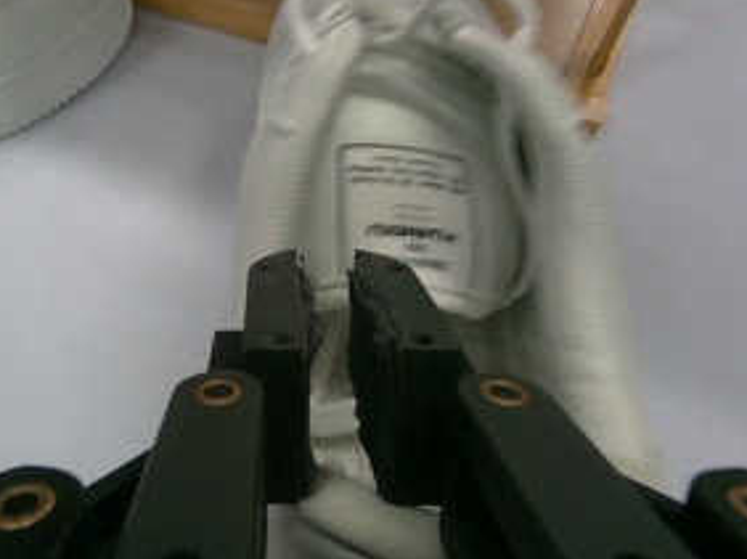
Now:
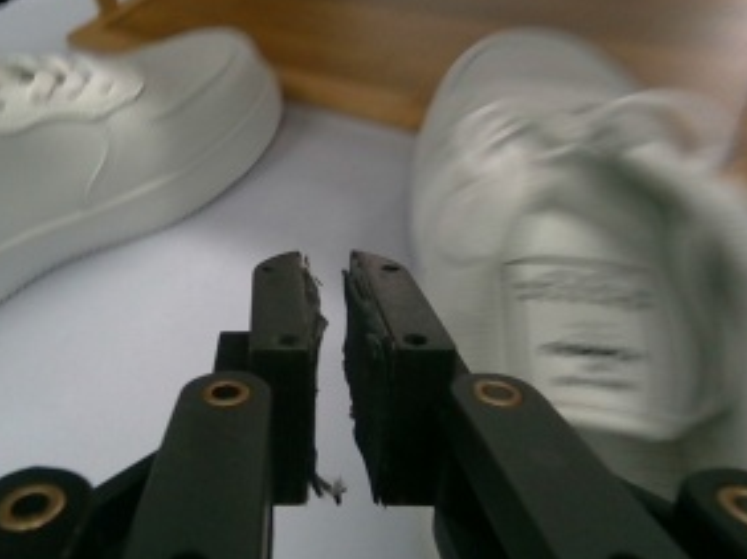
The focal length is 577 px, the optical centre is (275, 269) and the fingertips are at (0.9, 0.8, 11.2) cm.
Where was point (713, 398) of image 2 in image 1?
[527, 280]
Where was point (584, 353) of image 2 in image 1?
[408, 234]
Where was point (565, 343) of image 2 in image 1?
[392, 224]
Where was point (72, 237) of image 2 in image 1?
out of view
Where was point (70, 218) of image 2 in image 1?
out of view
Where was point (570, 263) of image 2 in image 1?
[399, 150]
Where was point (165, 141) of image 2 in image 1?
out of view
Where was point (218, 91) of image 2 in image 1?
out of view
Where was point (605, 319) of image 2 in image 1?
[428, 203]
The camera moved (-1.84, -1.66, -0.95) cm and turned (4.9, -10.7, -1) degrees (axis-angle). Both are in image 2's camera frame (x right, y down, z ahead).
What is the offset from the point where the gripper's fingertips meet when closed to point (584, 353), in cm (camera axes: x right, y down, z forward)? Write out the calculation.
Match in image 1: (408, 234)
Lens distortion: small
With the camera's turn undone = (408, 234) rotated by (-4.9, 10.7, 1) degrees = (528, 286)
Disparity in y = 286 - 353 = -67 px
Pixels from centre = 286 - 269 = 17 px
Depth = (focal length * move down - pixels from centre * move ahead) / disparity = (577 * (-1.66) - 17 * (-0.95)) / (-67) = (-957.82 - (-16.15)) / (-67) = -941.67 / (-67) = 14.1 cm
Right of the camera = (x - centre x) * depth / focal length = (584 - 275) * 14.1 / 577 = 7.6 cm
Down from the camera = (y - centre y) * depth / focal length = (353 - 269) * 14.1 / 577 = 2.1 cm
Offset = (right, down, depth) - fingertips = (7.6, 2.1, 14.1) - (0.9, 0.8, 11.2) = (6.7, 1.3, 2.9) cm
Between the fingers? no
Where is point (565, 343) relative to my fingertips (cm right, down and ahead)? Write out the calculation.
Match in image 1: (392, 224)
Lens distortion: small
With the camera's turn undone = (392, 224) rotated by (-4.9, 10.7, 1) degrees = (510, 276)
Disparity in y = 276 - 343 = -67 px
Pixels from centre = 276 - 269 = 7 px
Depth = (focal length * move down - pixels from centre * move ahead) / disparity = (577 * (-1.66) - 7 * (-0.95)) / (-67) = (-957.82 - (-6.65)) / (-67) = -951.17 / (-67) = 14.2 cm
Right of the camera = (x - centre x) * depth / focal length = (565 - 275) * 14.2 / 577 = 7.1 cm
Down from the camera = (y - centre y) * depth / focal length = (343 - 269) * 14.2 / 577 = 1.8 cm
Offset = (right, down, depth) - fingertips = (7.1, 1.8, 14.2) - (0.9, 0.8, 11.2) = (6.2, 1.0, 3.0) cm
Between the fingers? no
